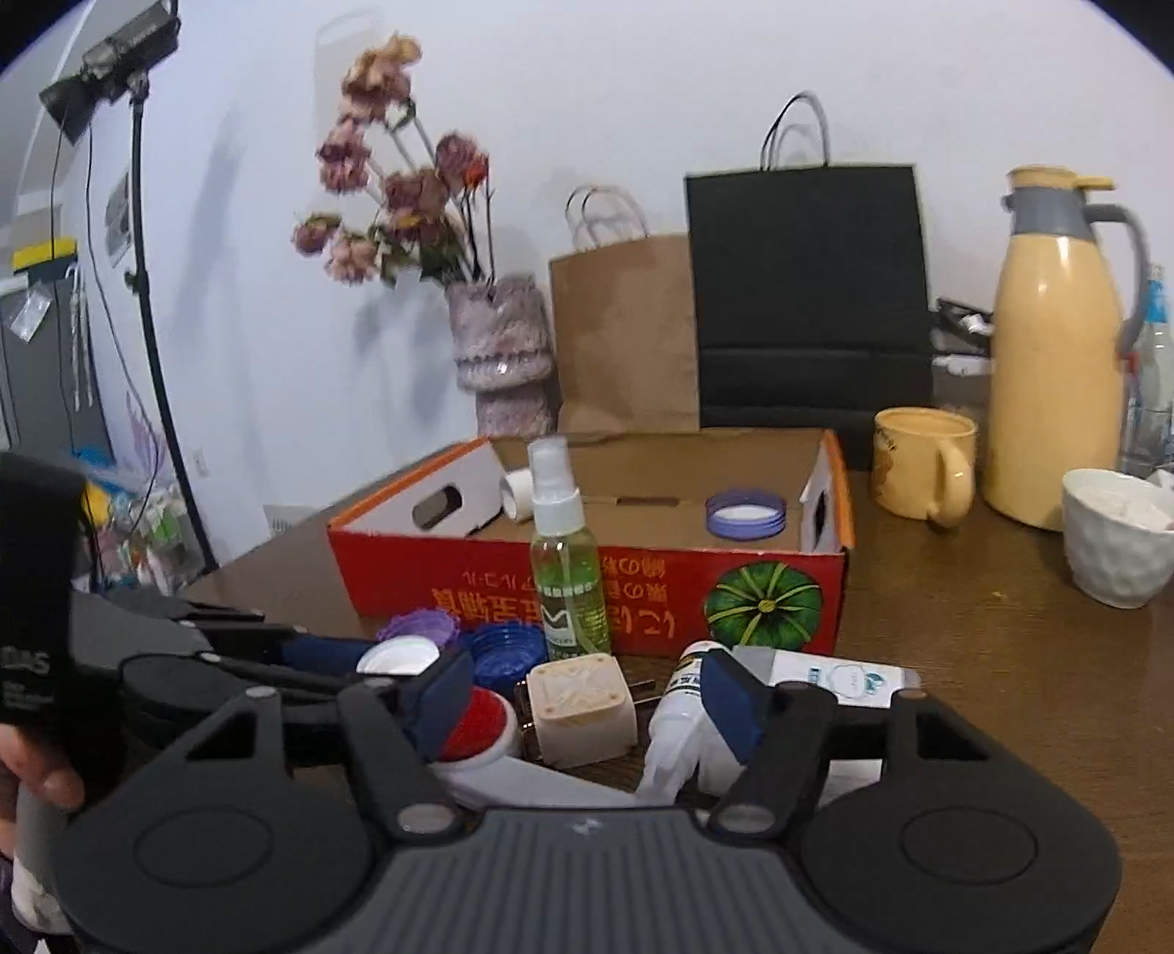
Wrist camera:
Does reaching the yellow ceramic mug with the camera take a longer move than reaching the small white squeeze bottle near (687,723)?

yes

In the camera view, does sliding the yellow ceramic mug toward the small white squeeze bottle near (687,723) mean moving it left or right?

left

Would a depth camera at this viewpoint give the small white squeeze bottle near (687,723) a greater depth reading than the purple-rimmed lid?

no

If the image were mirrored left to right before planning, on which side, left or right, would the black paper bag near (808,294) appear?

left

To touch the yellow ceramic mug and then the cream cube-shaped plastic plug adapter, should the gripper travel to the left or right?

left

